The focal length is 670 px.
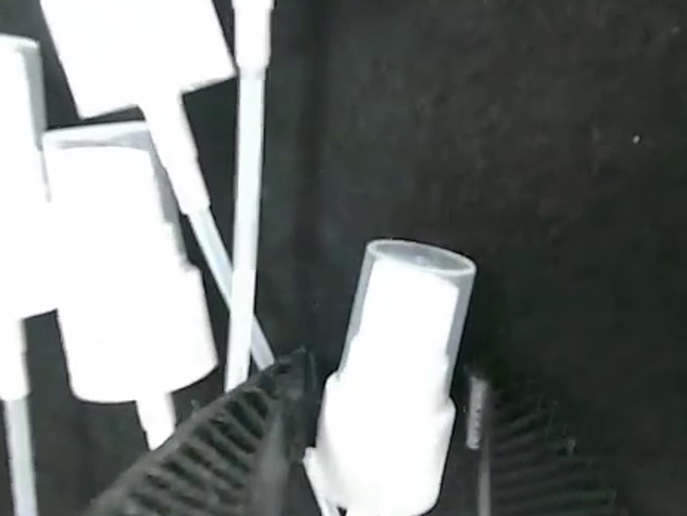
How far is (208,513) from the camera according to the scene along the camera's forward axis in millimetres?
90

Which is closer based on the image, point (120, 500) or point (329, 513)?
point (120, 500)

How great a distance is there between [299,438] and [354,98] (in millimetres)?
59

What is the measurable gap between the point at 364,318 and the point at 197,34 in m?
0.05

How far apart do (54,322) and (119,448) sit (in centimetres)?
2.8

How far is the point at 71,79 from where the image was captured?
98 millimetres

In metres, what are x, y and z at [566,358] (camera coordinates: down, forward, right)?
(0.018, 0.118, 0.040)

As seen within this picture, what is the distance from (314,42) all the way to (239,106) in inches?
0.63

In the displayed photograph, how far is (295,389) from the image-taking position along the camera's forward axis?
11.3 centimetres

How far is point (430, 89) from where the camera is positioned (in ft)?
0.36

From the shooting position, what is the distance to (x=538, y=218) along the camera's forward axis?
0.11m

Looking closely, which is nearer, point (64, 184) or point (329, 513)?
point (64, 184)

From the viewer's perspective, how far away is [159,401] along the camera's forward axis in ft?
0.35

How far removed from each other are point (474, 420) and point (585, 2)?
0.07 metres

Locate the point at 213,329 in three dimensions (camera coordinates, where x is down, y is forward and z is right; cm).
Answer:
(1.3, 12.2, -2.3)

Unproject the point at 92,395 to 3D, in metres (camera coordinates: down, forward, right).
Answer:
(0.021, 0.105, -0.039)

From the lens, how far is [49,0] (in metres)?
0.10

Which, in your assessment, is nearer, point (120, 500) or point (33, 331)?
point (120, 500)

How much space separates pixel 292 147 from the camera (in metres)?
0.11

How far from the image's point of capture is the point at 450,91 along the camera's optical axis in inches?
4.34
